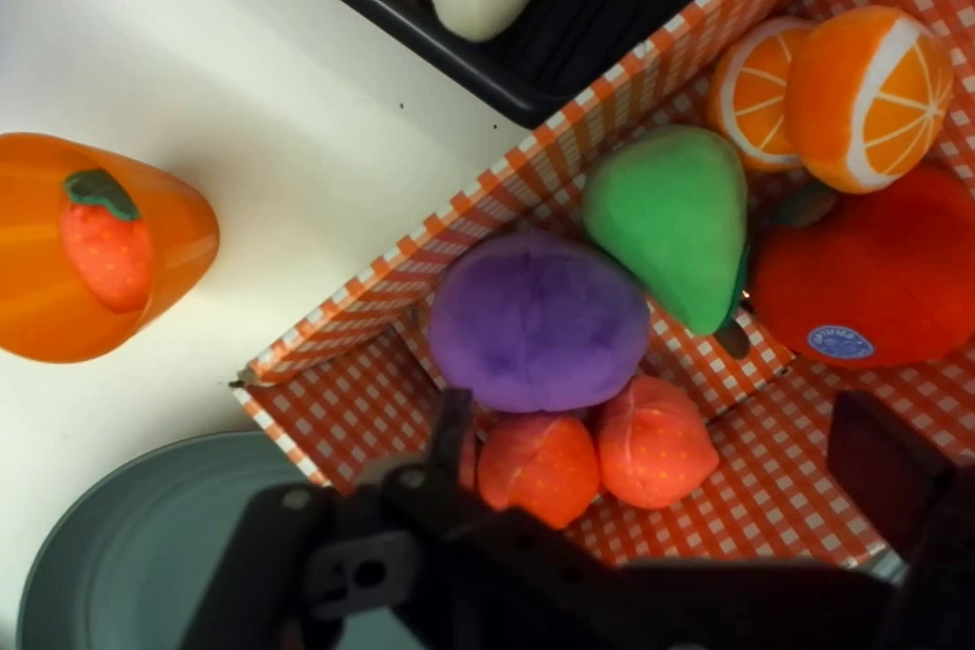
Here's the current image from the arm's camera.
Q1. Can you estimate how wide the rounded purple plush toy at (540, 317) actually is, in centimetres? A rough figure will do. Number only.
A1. 8

